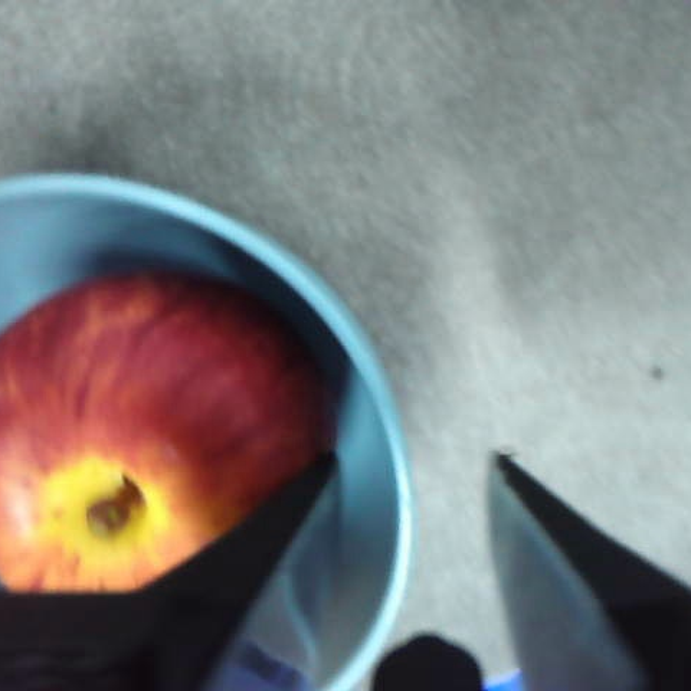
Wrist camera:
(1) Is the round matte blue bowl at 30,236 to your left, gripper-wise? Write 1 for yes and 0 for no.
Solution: 1
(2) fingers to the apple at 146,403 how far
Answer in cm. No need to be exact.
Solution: About 5 cm straight-line.
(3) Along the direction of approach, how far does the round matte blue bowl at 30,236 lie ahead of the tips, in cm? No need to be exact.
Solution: 2 cm ahead.
